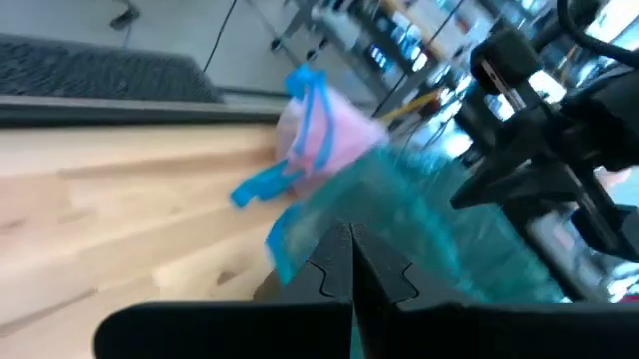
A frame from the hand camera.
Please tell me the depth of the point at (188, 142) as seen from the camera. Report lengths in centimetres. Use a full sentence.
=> Measured from the camera, the point at (188, 142) is 45.6 cm away.
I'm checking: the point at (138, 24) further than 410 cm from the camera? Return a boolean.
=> False
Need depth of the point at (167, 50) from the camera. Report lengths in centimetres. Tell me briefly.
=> The point at (167, 50) is at a depth of 190.4 cm.
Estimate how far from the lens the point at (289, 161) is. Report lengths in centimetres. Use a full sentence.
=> In this image, the depth of the point at (289, 161) is roughly 46.1 cm.
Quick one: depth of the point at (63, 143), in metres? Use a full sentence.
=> The distance from the camera to the point at (63, 143) is 0.338 m.
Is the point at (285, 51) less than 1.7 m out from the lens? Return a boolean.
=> False
